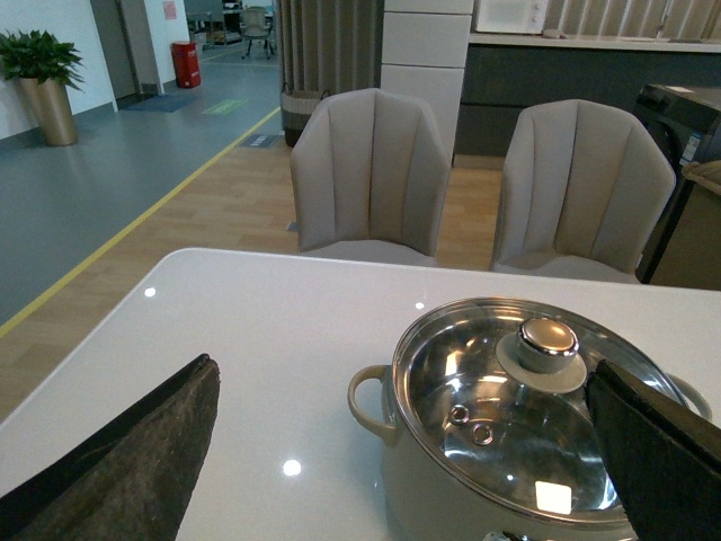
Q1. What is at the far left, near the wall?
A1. A leafy plant in a tall planter

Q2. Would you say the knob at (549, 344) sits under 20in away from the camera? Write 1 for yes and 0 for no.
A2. 1

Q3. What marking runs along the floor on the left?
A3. A yellow line runs along the edge between the grey-blue floor and the wood-look floor.

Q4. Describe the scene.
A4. A covered cooking vessel sits on a glossy white table, with two dark gripper fingers in the foreground. Two beige upholstered chairs stand behind the table, with cabinets and a counter beyond them. To the left, a grey-blue floor leads past a plant and a red bin toward an office area.

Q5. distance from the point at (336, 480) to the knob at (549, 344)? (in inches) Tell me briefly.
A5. It's about 10.2in.

